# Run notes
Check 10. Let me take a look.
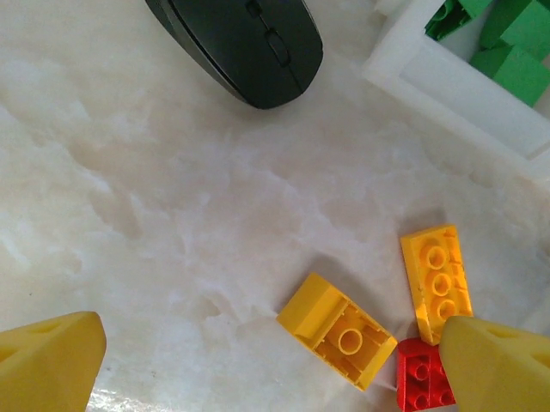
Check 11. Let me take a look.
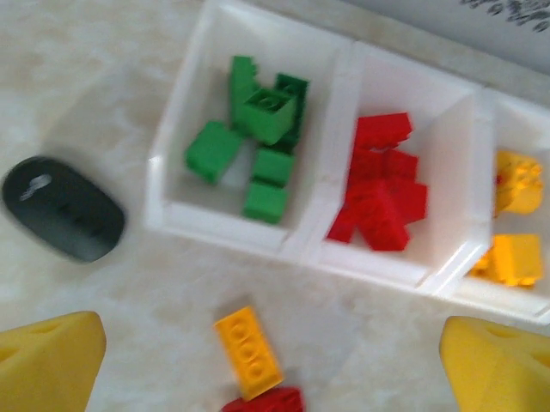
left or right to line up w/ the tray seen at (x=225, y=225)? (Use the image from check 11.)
Confirmed: left.
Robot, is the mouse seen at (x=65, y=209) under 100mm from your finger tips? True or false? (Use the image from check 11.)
false
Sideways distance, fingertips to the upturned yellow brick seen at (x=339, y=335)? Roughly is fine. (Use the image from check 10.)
34mm right or so.
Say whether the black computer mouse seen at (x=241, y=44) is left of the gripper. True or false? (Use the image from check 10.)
true
